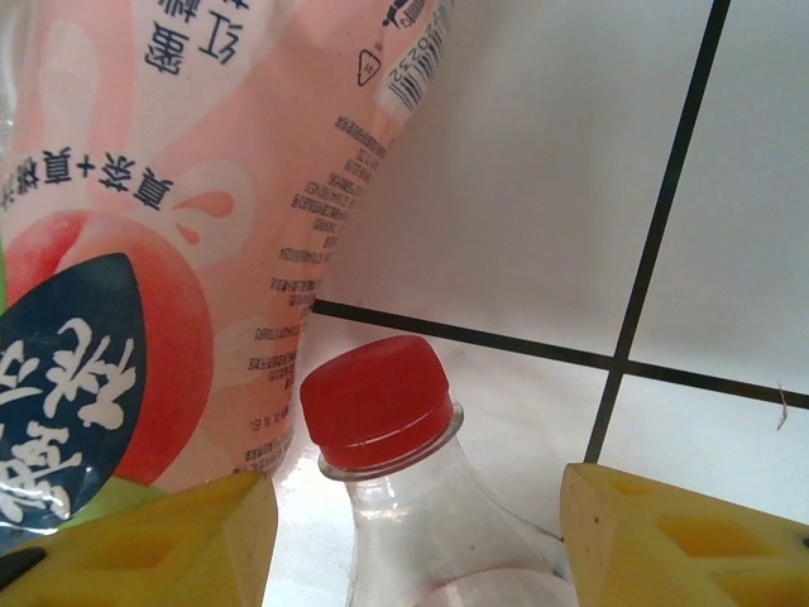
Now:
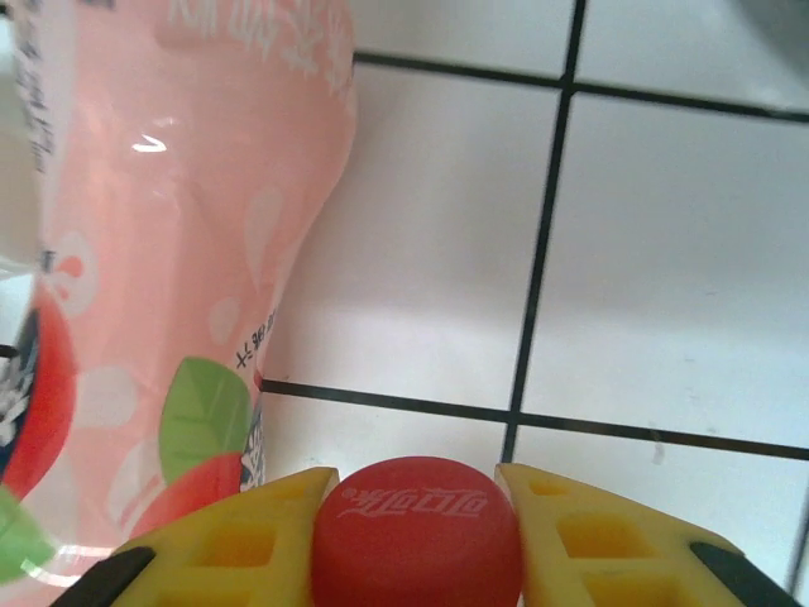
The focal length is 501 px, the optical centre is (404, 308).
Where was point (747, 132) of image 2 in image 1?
out of view
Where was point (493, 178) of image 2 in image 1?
[627, 77]
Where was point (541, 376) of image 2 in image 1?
[656, 319]
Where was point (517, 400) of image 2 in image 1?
[625, 345]
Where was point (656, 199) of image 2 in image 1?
out of view
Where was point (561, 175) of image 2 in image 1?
[711, 77]
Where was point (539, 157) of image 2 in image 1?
[686, 53]
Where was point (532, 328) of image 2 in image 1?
[653, 262]
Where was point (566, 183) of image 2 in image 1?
[716, 88]
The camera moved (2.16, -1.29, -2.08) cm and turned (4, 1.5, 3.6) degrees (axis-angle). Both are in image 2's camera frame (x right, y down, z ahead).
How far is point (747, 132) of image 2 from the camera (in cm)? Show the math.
In image 1: out of view, so can't triangulate
Depth by eye ≈ 14.4 cm
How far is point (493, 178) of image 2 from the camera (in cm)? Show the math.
In image 1: (627, 77)
Lens distortion: small
With the camera's turn undone = (627, 77) rotated by (-4, -1.5, -3.6) degrees = (592, 108)
Shift in x = 592 − 493 = 99 px
Pixels from centre = 592 − 404 = 188 px
Depth = (focal length × move right − pixels from centre × move ahead) / shift = (501 × 2.16 − 188 × (-2.08)) / 99 = (1082.16 − (-391.04)) / 99 = 1473.2 / 99 = 14.9 cm
